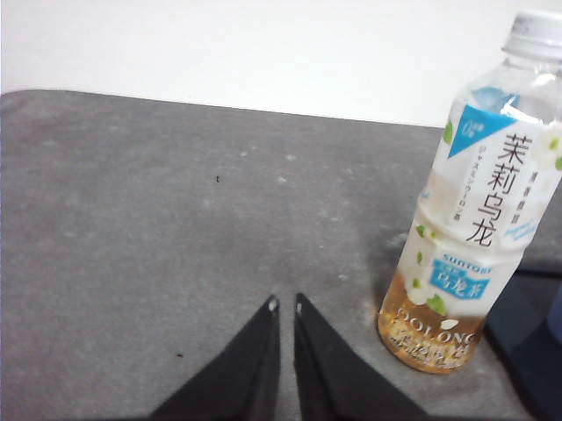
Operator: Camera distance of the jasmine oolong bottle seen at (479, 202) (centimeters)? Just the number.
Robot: 20.2
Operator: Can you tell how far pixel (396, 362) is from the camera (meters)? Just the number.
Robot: 0.269
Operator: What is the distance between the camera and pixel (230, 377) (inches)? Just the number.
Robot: 3.0
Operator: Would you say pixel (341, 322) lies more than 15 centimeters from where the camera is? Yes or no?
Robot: yes
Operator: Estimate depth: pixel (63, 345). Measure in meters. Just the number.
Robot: 0.249
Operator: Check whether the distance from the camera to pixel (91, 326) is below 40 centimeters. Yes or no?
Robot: yes
